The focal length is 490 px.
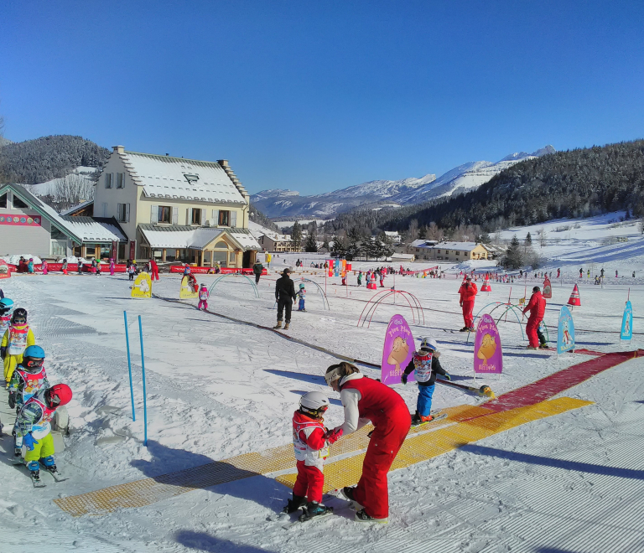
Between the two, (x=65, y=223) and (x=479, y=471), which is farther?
(x=65, y=223)

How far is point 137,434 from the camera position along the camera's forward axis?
6824 mm

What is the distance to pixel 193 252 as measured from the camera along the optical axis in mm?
41500

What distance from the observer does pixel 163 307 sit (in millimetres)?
18641

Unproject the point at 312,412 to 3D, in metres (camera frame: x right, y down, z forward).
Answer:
(-0.10, 1.35, 4.90)

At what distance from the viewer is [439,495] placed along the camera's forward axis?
5500 millimetres

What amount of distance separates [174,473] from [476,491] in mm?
3528

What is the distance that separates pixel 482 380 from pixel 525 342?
5988 mm

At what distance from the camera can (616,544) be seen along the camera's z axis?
15.0 ft

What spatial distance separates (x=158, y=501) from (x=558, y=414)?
6737 millimetres

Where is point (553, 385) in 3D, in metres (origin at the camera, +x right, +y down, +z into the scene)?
(5.04, 2.36, 10.77)

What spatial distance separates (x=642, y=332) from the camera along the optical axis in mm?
19891

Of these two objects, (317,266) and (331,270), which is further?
(317,266)

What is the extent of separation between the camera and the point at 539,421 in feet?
26.9

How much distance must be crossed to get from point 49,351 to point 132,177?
34.0 metres

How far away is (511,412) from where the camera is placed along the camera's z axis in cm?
875

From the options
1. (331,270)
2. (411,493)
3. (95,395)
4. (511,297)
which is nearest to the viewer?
(411,493)

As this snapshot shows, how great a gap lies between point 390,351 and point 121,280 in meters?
22.6

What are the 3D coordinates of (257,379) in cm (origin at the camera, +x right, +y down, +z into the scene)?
(-129, 205, 980)

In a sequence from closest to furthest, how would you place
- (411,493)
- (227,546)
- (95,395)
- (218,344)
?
(227,546)
(411,493)
(95,395)
(218,344)

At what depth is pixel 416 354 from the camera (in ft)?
26.6

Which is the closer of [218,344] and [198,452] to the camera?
[198,452]

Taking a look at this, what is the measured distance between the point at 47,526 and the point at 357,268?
65324 mm
